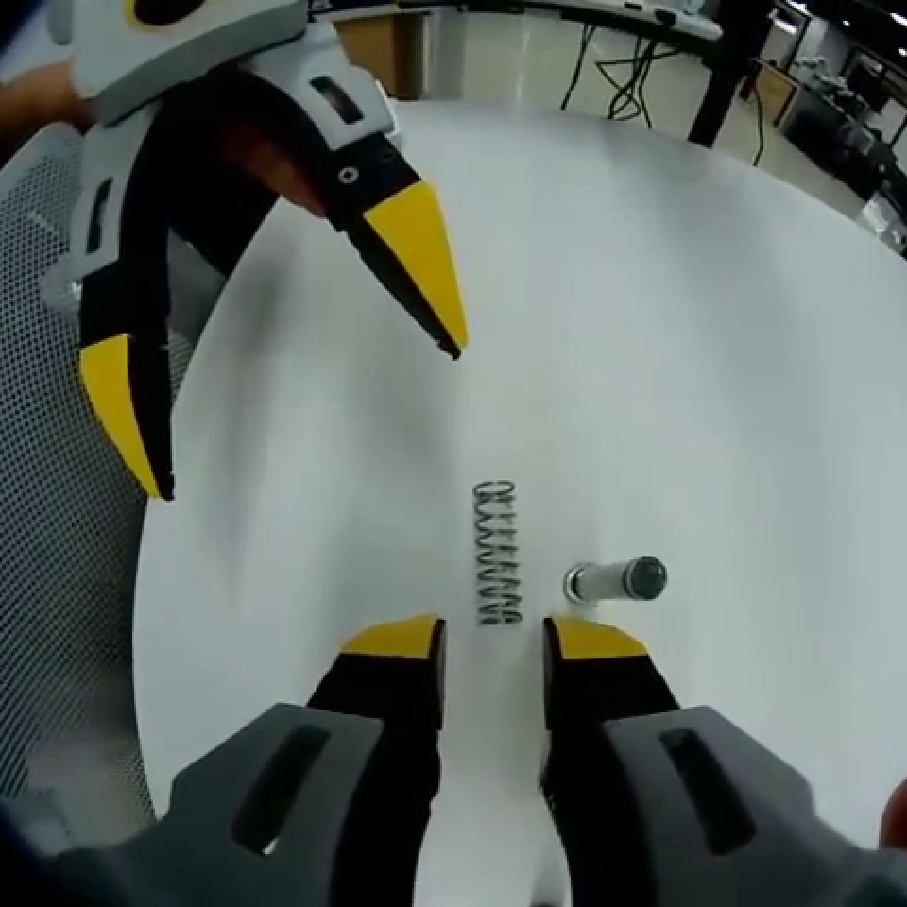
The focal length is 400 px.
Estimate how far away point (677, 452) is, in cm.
16.4
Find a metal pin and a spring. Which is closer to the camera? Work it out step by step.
Metal pin: pixel (639, 577), depth ≈ 8.8 cm
Spring: pixel (499, 599), depth ≈ 13.8 cm
Comparison: 8.8 < 13.8
Closer to the camera: metal pin
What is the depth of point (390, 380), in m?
0.17
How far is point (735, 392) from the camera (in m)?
0.18
